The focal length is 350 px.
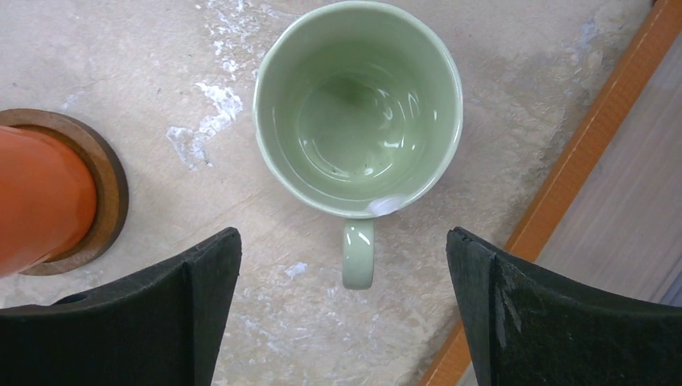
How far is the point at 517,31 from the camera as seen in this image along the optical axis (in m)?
0.234

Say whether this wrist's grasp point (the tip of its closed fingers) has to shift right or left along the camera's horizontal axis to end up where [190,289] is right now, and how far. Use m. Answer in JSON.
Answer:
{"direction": "left", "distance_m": 0.044}

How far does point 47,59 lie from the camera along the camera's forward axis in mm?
226

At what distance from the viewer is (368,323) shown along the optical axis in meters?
0.254

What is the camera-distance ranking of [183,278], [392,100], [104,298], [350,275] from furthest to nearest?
[392,100] > [350,275] > [183,278] > [104,298]

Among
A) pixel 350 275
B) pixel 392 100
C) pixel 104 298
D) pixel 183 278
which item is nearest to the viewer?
pixel 104 298

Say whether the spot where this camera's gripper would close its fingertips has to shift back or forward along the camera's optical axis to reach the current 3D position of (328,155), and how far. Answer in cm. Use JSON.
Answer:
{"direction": "forward", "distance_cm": 7.9}

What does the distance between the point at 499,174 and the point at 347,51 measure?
13.8cm

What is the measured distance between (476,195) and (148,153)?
0.746ft

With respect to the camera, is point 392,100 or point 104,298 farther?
point 392,100

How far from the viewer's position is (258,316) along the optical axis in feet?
0.821

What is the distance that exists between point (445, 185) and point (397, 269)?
0.068m

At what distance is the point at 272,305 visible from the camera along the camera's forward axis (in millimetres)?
250

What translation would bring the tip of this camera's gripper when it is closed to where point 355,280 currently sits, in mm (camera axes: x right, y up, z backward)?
(5, -23, -16)

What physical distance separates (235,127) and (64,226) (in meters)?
0.114

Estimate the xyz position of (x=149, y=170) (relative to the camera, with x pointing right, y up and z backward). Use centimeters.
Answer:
(-13.4, 2.0, -23.6)

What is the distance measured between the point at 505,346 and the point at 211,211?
0.202 metres

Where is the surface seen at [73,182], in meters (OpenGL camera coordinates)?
(-0.163, 0.009, -0.205)

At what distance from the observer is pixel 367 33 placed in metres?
0.158

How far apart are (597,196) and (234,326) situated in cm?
27.4

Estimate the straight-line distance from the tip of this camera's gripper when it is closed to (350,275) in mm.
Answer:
25

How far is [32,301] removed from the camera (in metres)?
0.243

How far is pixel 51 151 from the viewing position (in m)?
0.201

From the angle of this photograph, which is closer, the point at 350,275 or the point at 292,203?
the point at 350,275

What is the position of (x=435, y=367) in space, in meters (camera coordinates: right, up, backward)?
(0.061, -0.118, -0.243)

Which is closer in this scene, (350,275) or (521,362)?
(521,362)

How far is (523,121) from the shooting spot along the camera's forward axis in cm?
24.1
